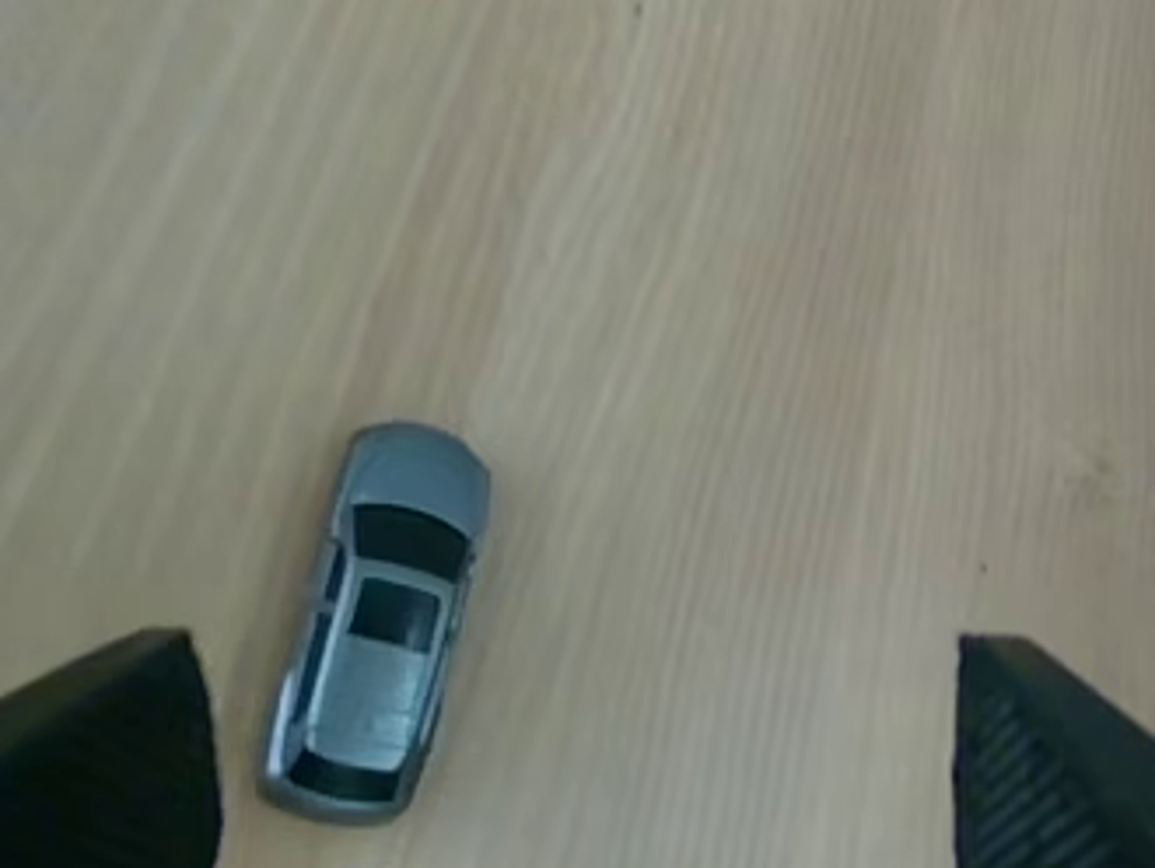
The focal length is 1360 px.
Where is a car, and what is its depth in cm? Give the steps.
Position in the image: (358, 698)
Edge pixels: (328, 821), (433, 428)
Apparent size = sqrt((433 - 328)**2 + (821 - 428)**2) = 407 px
Actual size ~ 6.8 cm
Distance = focal length * actual size / apparent size = 1360 * 6.8 / 407 = 22.7 cm
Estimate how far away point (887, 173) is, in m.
0.323
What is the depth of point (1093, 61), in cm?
36.4
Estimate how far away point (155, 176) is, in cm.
25.3
